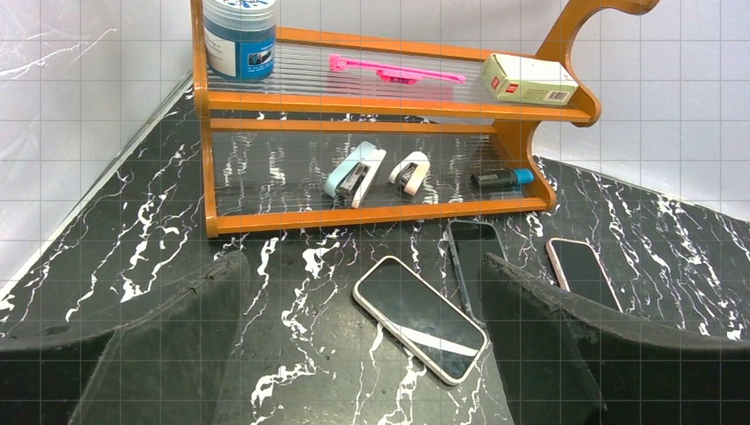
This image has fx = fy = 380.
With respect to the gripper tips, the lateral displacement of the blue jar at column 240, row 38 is 11.2 cm to the left.
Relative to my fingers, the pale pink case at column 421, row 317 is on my right.
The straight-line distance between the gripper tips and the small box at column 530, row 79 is 41.1 cm.
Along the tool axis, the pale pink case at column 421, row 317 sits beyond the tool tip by 10.2 cm.
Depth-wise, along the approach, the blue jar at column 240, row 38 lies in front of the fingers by 25.6 cm.
